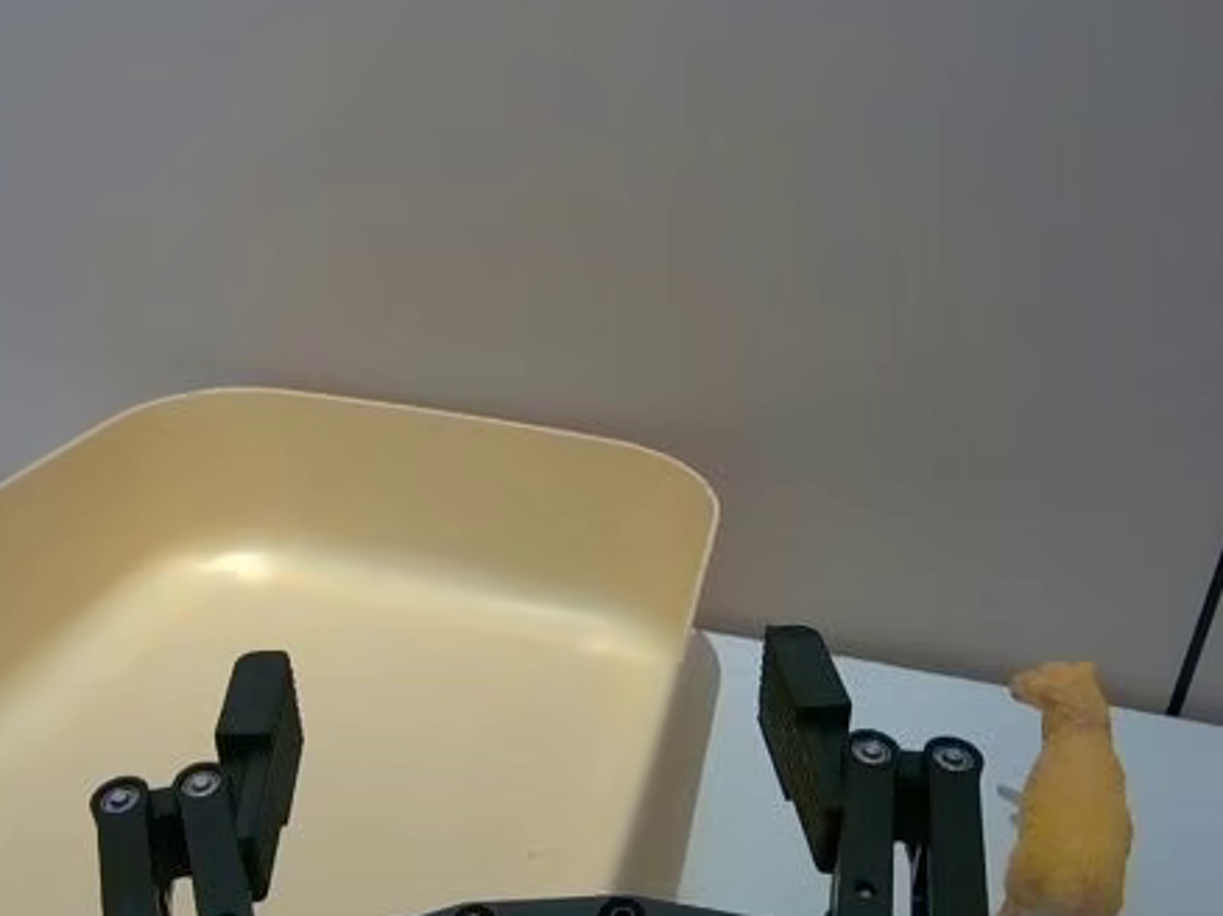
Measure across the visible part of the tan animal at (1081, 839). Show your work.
Real size ~ 2.8 cm
Endpoints: (1021, 836), (1129, 843)
Apparent size = sqrt((1129 - 1021)**2 + (843 - 836)**2) = 108 px
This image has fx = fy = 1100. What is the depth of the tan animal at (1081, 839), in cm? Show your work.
Distance from the camera = focal length * real size / apparent size = 1100 * 2.8 / 108 = 28.5 cm
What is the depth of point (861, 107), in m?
0.377
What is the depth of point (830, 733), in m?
0.160
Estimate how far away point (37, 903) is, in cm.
33.1
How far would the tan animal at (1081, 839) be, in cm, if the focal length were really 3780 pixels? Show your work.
Distance from the camera = focal length * real size / apparent size = 3780 * 2.8 / 108 = 98.0 cm
